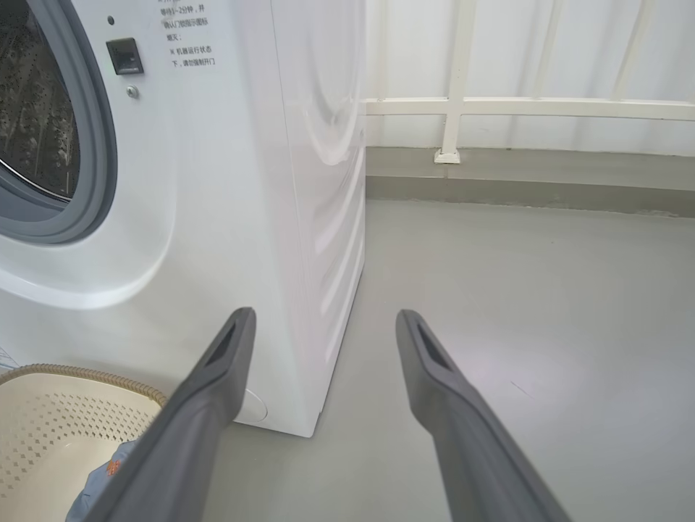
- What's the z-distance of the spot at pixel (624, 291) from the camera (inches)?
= 27.0
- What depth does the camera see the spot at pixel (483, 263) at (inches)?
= 30.2
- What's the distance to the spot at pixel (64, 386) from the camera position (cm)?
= 41.0
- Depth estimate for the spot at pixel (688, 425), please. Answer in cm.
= 47.3
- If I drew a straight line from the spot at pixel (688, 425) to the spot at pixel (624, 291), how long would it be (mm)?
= 273
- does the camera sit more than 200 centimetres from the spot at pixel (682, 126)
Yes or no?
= no
